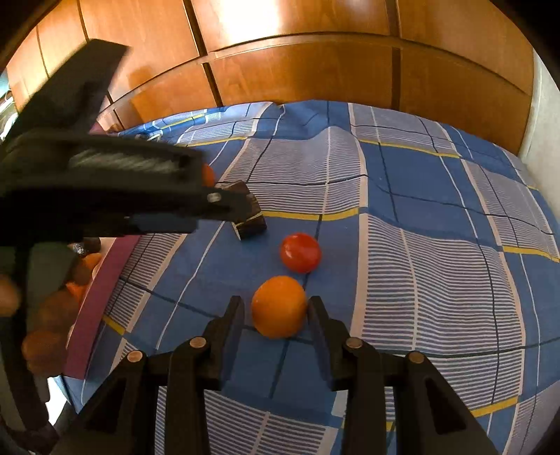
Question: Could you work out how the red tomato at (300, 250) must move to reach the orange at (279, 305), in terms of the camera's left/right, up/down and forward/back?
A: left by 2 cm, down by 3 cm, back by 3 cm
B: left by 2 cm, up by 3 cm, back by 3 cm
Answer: A: left by 2 cm, down by 3 cm, back by 3 cm

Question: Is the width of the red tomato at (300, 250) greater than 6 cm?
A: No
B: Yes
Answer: A: No

